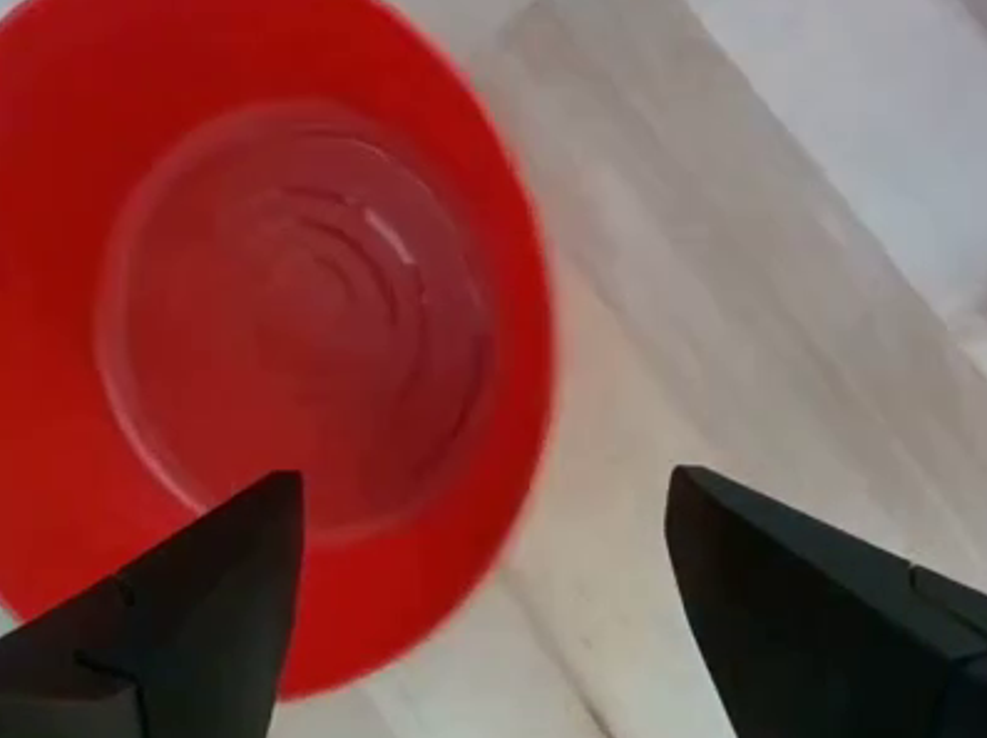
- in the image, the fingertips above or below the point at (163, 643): Above.
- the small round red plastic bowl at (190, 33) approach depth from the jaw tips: 5.2 centimetres.
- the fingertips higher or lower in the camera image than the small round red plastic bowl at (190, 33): Lower.
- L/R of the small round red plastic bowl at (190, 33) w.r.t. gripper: Left.
